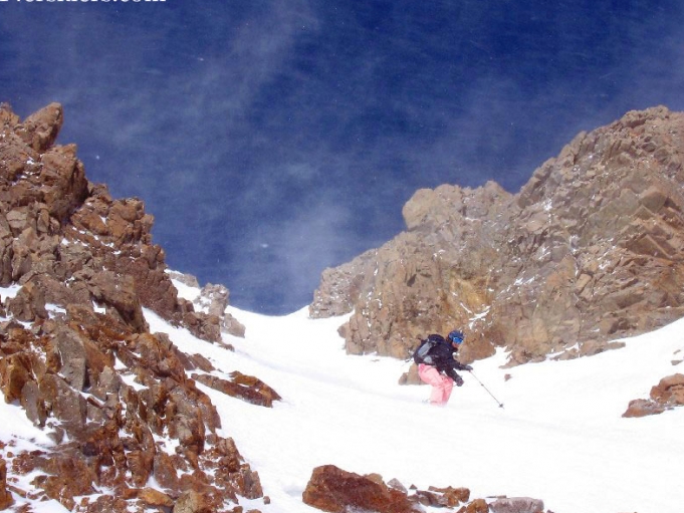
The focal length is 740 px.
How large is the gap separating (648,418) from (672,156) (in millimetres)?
42608

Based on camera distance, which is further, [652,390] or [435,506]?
[652,390]

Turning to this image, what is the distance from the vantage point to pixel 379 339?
77461 millimetres

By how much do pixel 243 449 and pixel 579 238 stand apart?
53.8 m

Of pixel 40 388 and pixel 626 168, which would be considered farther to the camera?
pixel 626 168

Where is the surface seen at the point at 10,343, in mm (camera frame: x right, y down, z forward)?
(-6429, 1699, 14547)

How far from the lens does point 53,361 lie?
14485 mm

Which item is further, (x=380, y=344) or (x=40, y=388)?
(x=380, y=344)

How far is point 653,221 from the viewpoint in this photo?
5753cm

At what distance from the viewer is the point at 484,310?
74.0 m

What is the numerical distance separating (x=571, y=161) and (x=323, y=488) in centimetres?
6544

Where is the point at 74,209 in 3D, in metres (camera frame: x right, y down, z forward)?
(-12.63, -2.23, 35.51)

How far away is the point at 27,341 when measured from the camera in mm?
15083

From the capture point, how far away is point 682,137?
214 feet

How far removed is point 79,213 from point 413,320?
4670cm

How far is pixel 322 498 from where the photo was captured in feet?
43.7

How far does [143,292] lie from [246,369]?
10380 millimetres

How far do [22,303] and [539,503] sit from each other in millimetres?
12042

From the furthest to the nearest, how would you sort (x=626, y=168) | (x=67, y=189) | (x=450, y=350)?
(x=626, y=168), (x=67, y=189), (x=450, y=350)

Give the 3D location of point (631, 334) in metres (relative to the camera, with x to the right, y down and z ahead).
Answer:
(20.44, 5.54, 51.76)

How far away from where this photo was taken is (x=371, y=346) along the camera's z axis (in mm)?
78718

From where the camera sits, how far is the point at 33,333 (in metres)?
15.8

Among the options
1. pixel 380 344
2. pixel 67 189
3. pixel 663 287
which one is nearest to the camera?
pixel 67 189
